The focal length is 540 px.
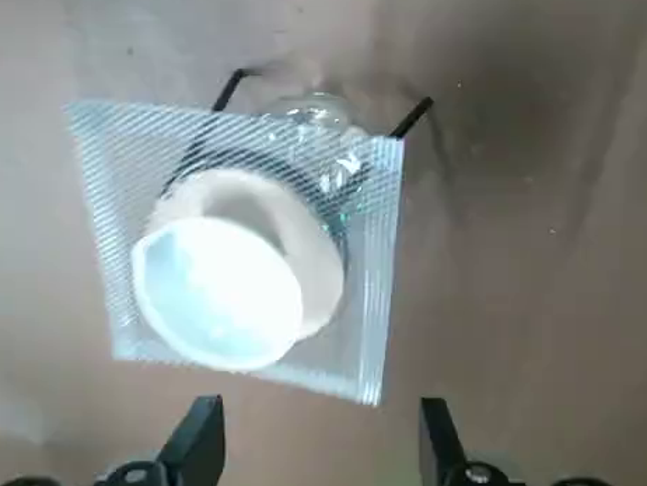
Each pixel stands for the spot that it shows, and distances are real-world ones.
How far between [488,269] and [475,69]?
0.127 m

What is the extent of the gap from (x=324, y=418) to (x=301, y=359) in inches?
9.01

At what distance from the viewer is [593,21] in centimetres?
25.6

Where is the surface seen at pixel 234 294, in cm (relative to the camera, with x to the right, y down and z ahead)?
(-3.3, 1.9, 20.5)

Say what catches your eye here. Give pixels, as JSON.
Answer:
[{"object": "square mesh", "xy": [373, 310]}]

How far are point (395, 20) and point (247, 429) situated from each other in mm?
361

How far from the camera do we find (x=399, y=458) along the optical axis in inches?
17.91

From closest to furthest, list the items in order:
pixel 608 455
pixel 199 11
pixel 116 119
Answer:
pixel 116 119 → pixel 199 11 → pixel 608 455

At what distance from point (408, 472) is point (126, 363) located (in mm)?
258

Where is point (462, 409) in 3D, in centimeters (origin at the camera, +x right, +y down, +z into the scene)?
(10.6, 12.6, 40.9)

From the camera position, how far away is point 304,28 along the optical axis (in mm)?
294

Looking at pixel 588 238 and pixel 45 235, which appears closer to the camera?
pixel 588 238

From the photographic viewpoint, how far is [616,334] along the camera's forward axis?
0.343 m

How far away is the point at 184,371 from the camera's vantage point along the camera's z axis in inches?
18.29

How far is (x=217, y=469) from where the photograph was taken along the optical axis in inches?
5.61

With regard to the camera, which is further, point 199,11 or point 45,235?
point 45,235

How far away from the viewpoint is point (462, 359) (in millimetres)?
384

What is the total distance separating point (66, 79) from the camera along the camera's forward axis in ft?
1.144
